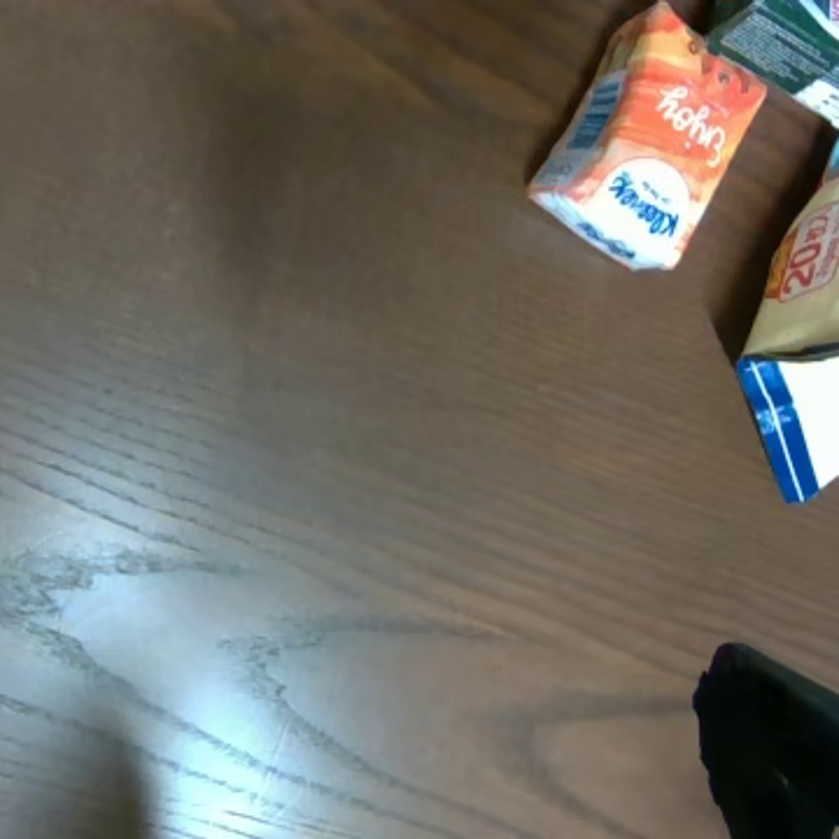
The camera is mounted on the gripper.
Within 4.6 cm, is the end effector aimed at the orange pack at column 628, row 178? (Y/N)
N.
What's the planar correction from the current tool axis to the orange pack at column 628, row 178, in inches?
Right: 3.9 in and up: 1.4 in.
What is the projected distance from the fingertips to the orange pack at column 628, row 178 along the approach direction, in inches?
About 7.3 in.
